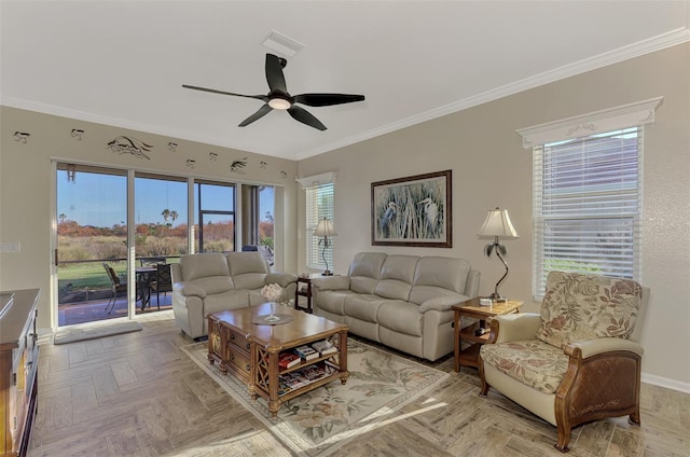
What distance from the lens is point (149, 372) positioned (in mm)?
3002

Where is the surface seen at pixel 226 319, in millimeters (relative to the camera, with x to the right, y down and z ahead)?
(-1117, 862, 2998)

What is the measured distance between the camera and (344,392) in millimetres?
2615

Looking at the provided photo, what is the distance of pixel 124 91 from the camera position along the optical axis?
3664 millimetres

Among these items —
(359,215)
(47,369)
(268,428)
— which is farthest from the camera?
(359,215)

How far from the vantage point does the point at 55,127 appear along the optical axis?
418 cm

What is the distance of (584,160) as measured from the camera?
310cm

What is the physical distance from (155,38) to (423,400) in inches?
146

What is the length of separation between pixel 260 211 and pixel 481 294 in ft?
14.5

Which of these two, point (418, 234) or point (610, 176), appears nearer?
point (610, 176)

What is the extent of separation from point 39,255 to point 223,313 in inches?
113

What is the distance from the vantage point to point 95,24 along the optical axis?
2500 millimetres

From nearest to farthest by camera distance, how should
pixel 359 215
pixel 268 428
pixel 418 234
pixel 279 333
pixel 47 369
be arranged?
pixel 268 428
pixel 279 333
pixel 47 369
pixel 418 234
pixel 359 215

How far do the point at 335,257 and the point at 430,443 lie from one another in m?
3.97

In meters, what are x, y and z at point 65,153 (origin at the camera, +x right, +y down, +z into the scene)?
(-3.75, -1.00, 4.25)

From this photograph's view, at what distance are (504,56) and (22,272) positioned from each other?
603 cm

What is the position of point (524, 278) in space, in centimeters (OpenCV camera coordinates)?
(195, 54, 344)

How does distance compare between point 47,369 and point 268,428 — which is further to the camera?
point 47,369

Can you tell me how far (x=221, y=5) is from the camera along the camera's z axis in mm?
2291

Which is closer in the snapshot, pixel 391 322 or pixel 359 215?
pixel 391 322

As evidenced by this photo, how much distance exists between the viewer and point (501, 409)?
2391mm

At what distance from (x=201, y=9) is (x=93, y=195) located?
12.0ft

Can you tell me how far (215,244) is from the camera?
5738 millimetres
